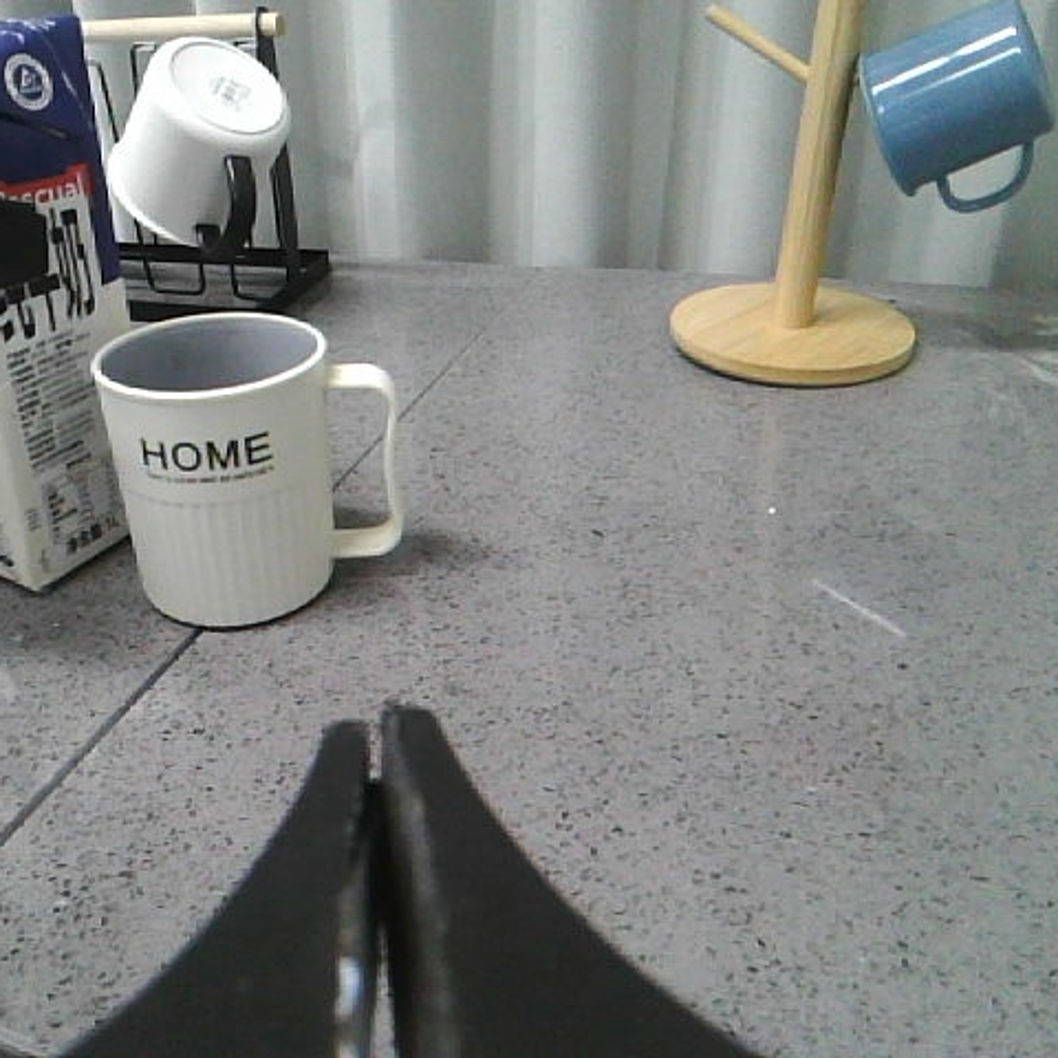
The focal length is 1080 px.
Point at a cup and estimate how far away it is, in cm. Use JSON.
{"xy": [217, 395], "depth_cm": 35.2}
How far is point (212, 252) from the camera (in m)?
0.643
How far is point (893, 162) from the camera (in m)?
0.524
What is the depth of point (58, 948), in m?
0.281
